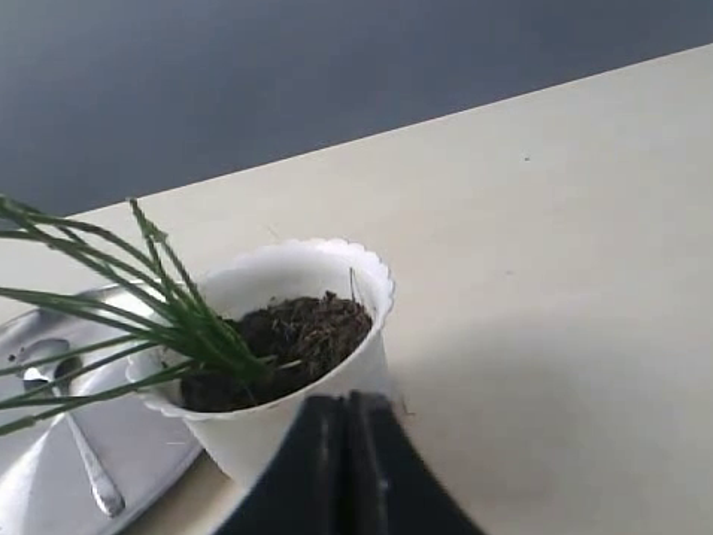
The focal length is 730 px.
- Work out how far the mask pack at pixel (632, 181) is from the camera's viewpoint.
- I can't find the mask pack in this picture.
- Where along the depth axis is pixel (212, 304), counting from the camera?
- ~37.4 cm
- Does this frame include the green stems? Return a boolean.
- true
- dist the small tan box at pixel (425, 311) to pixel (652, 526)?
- I don't see the small tan box anywhere in the frame.
